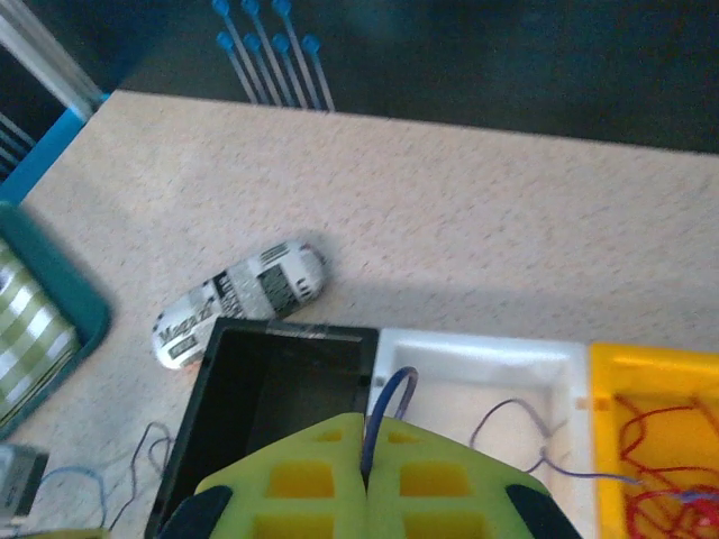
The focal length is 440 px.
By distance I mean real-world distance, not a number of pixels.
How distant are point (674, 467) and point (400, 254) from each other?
245mm

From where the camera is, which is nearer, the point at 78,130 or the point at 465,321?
the point at 465,321

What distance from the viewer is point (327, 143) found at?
1.592ft

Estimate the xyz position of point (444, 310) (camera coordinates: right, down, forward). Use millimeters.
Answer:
(68, 30, 361)

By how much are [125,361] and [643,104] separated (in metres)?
0.506

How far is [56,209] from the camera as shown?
21.32 inches

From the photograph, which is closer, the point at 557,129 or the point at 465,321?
the point at 465,321

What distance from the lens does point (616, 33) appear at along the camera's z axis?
31.9 centimetres

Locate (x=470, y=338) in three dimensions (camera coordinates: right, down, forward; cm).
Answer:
(6.6, 3.9, 26.6)

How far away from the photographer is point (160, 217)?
491mm

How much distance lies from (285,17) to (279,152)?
0.135 metres

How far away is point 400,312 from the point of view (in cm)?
36.9

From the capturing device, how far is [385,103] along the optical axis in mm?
464

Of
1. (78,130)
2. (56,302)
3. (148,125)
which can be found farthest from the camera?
(78,130)

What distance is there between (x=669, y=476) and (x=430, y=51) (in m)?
0.370

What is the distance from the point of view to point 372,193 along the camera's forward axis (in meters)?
0.436

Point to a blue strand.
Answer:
(384, 402)

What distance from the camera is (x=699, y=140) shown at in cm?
36.5
